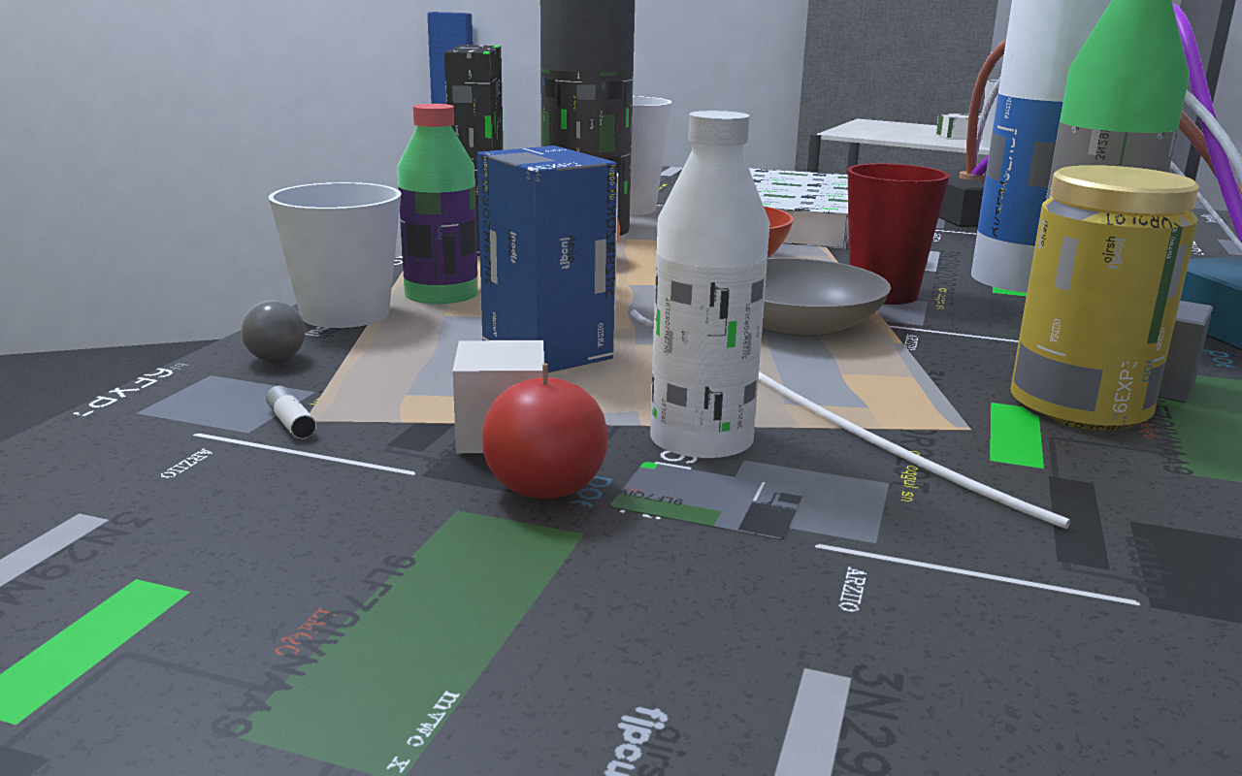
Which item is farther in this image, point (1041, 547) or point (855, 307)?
point (855, 307)

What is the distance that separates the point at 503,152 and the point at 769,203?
0.411 metres

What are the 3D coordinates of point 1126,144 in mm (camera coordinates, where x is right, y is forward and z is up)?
(338, 704, 163)

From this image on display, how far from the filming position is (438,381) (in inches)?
26.02

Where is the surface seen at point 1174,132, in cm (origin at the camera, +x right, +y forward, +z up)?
(37.4, 71.1, 17.3)

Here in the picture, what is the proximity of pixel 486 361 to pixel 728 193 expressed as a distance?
0.155 metres

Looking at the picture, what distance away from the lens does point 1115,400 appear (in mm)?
599

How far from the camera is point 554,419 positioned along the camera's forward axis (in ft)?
1.609

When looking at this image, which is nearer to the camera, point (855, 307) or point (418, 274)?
point (855, 307)

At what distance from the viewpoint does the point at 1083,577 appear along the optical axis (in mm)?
462

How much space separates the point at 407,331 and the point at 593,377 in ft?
0.522

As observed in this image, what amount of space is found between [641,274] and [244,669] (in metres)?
0.574

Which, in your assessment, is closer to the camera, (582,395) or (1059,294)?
(582,395)

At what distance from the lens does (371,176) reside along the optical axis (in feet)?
10.638

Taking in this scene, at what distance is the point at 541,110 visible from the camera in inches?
39.33

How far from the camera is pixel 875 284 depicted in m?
0.789

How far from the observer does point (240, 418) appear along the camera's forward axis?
60.3 centimetres
